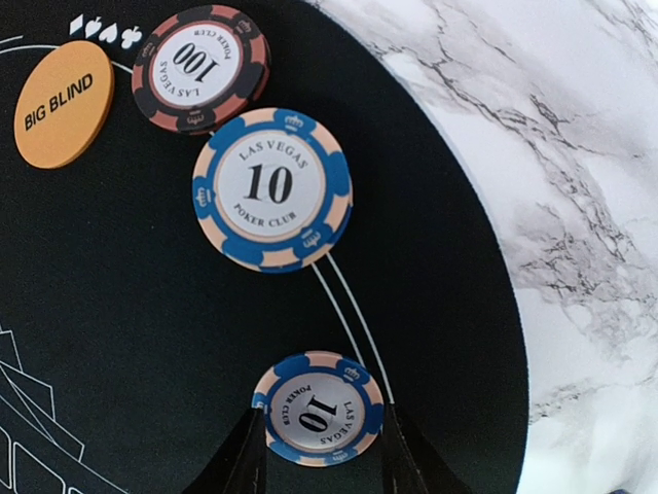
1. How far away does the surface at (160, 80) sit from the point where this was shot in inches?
Around 3.3 in.
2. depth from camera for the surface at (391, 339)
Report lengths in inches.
Depth: 3.9 in.
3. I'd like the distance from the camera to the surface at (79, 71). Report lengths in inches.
Somewhere near 3.7 in.
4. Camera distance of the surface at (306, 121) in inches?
Estimated at 3.3 in.
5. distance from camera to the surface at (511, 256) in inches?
Approximately 4.0 in.
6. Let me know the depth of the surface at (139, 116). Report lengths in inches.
3.9 in or so.
